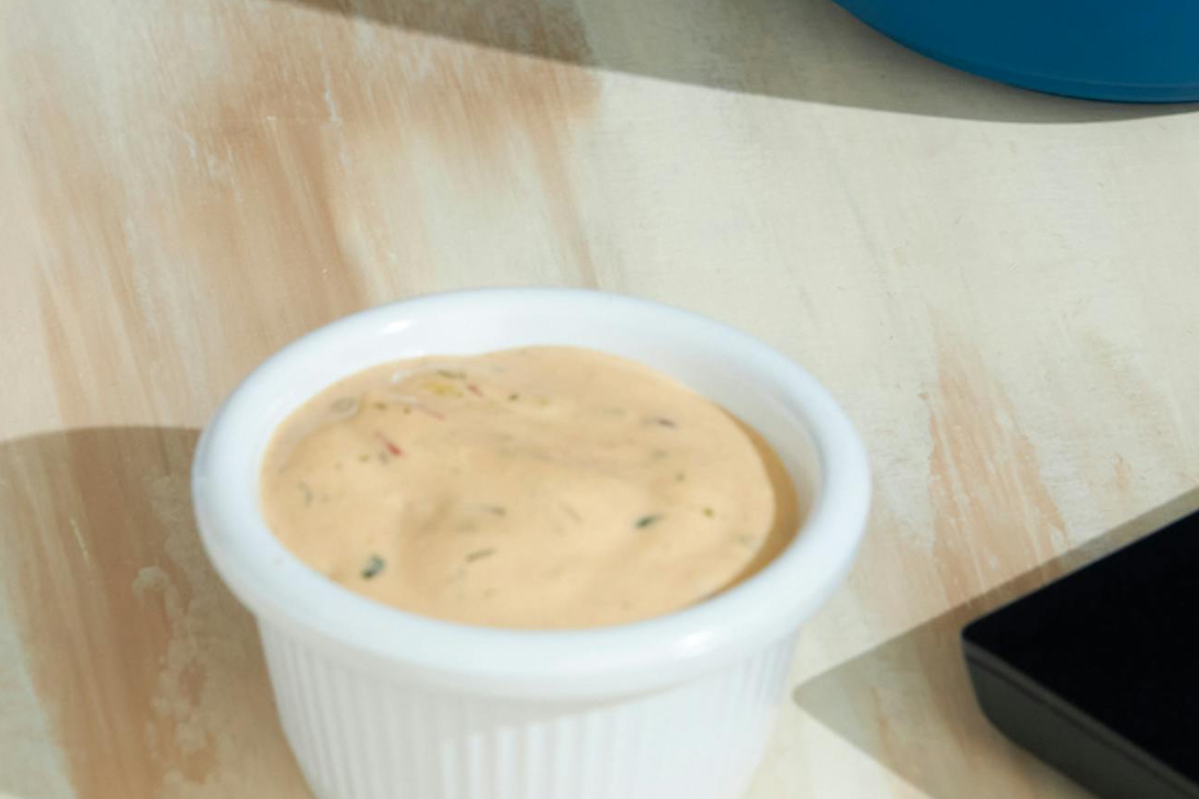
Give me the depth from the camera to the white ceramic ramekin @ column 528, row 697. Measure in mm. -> 543
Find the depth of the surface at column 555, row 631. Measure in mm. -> 548
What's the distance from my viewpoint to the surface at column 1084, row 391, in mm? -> 647
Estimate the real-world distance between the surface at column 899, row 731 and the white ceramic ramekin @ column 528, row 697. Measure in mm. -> 70
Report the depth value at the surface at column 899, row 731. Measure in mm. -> 595
